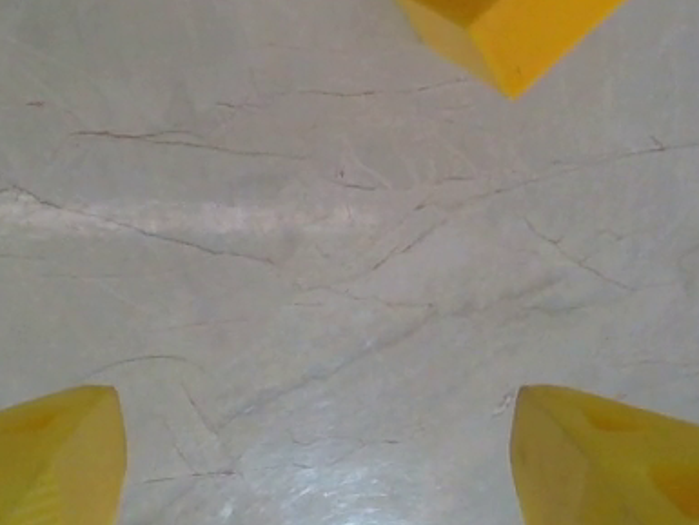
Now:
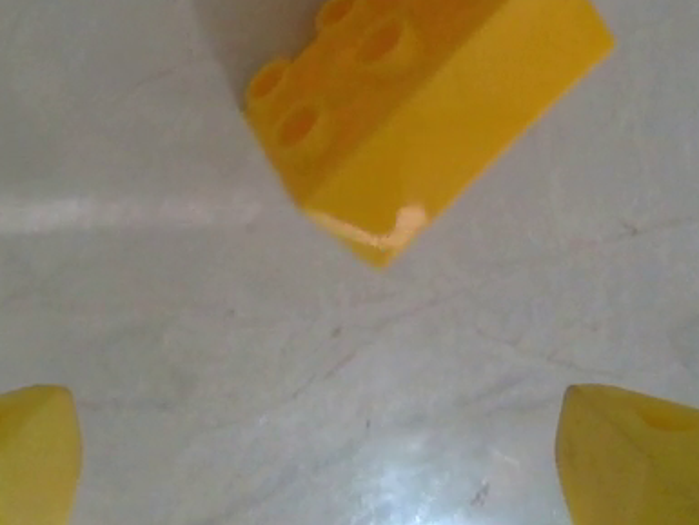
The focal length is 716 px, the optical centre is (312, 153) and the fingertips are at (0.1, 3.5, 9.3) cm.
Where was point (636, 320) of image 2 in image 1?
[653, 236]
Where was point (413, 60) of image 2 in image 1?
out of view
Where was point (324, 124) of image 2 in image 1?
out of view
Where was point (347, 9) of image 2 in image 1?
out of view
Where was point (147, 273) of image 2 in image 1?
[283, 123]
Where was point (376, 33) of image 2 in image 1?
out of view
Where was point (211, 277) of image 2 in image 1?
[332, 135]
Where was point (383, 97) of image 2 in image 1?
out of view
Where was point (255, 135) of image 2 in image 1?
out of view
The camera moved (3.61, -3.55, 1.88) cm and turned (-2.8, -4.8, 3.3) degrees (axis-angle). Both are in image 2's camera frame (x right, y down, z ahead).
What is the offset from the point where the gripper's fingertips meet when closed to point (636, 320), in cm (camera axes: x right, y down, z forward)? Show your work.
In image 1: (653, 236)
Lens distortion: small
Corrected for the turn = (653, 236) rotated by (2.8, 4.8, -3.3) degrees = (732, 181)
Disparity in y = 181 - 320 = -139 px
Pixels from centre = 181 - 153 = 28 px
Depth = (focal length * move down - pixels from centre * move ahead) / disparity = (716 * (-3.55) - 28 * 1.88) / (-139) = (-2541.8 - 52.64) / (-139) = -2594.44 / (-139) = 18.7 cm
Right of the camera = (x - centre x) * depth / focal length = (636 - 312) * 18.7 / 716 = 8.5 cm
Down from the camera = (y - centre y) * depth / focal length = (320 - 153) * 18.7 / 716 = 4.4 cm
Offset = (right, down, depth) - fingertips = (8.5, 4.4, 18.7) - (0.1, 3.5, 9.3) = (8.4, 0.9, 9.4) cm
If I closed now, would that point be between the fingertips? no
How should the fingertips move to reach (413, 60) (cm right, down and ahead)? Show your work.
In image 1: out of view, so can't triangulate
Depth by eye: about 9.5 cm
Right of the camera = (x - centre x) * depth / focal length = (413 - 312) * 9.5 / 716 = 1.3 cm
Down from the camera = (y - centre y) * depth / focal length = (60 - 153) * 9.5 / 716 = -1.2 cm
Offset = (right, down, depth) - fingertips = (1.3, -1.2, 9.5) - (0.1, 3.5, 9.3) = (1.2, -4.7, 0.2) cm
If I closed now, would that point be between the fingertips? no
